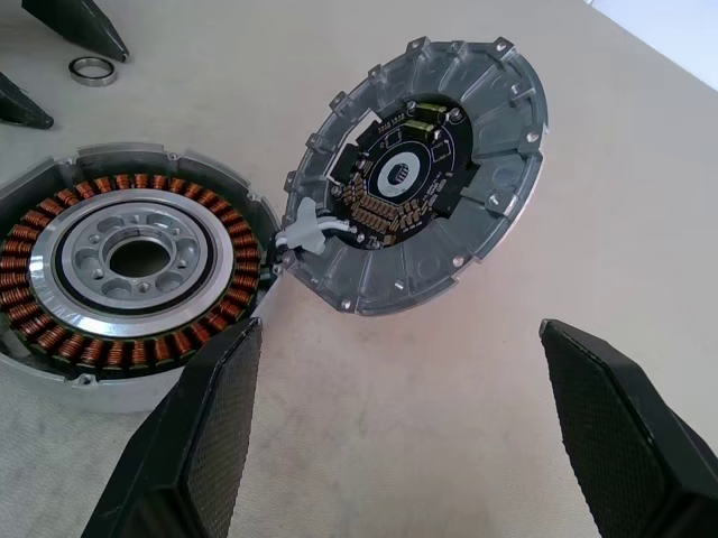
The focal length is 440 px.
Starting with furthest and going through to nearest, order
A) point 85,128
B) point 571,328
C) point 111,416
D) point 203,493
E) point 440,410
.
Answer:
point 85,128 → point 440,410 → point 111,416 → point 571,328 → point 203,493

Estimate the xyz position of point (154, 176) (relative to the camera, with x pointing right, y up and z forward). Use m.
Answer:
(-0.074, 0.035, 0.165)

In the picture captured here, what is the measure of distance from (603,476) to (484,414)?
0.093 meters

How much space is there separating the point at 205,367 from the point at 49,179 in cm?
11.3

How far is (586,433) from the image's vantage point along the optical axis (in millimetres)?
83

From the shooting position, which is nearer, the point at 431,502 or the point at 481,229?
the point at 481,229

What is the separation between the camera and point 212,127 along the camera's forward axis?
0.223m

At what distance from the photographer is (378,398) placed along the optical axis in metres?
0.160

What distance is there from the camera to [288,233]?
0.149 metres

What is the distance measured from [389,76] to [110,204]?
10.4cm

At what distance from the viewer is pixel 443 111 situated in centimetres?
13.1

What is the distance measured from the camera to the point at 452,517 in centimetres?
14.2

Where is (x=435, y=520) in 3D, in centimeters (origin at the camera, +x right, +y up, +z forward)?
(2.7, -8.0, 14.0)

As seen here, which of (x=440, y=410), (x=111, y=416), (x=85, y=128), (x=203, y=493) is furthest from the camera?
(x=85, y=128)

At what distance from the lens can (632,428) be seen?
6.8 cm

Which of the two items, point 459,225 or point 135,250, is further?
point 135,250

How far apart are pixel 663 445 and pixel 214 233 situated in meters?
0.132

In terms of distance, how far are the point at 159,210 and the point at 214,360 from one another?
0.297ft

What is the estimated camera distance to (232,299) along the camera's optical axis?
0.142 meters

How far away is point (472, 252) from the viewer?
10.3cm

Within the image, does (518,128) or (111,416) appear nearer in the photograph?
(518,128)

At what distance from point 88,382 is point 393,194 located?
0.324 feet

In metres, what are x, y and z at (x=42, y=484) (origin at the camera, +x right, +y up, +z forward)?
(-0.084, -0.058, 0.120)
